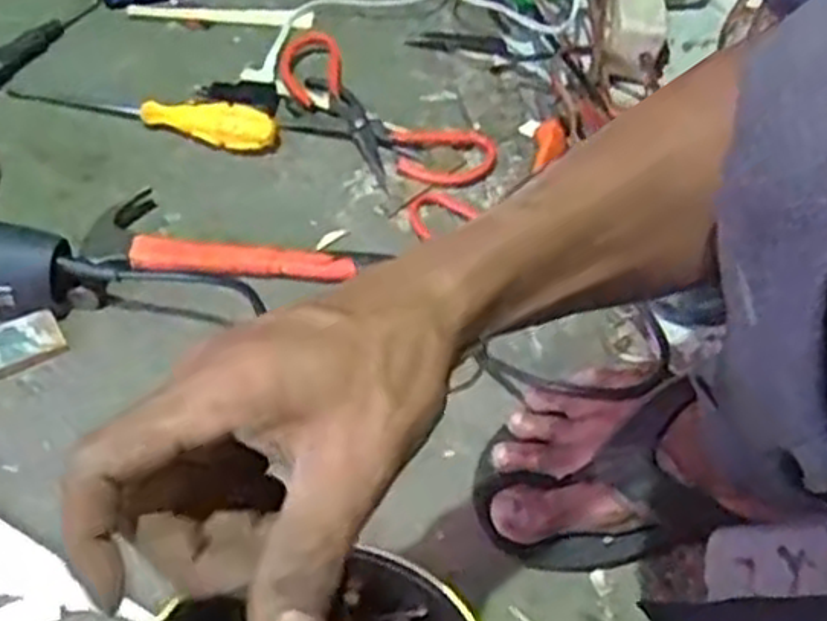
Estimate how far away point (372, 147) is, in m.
0.785
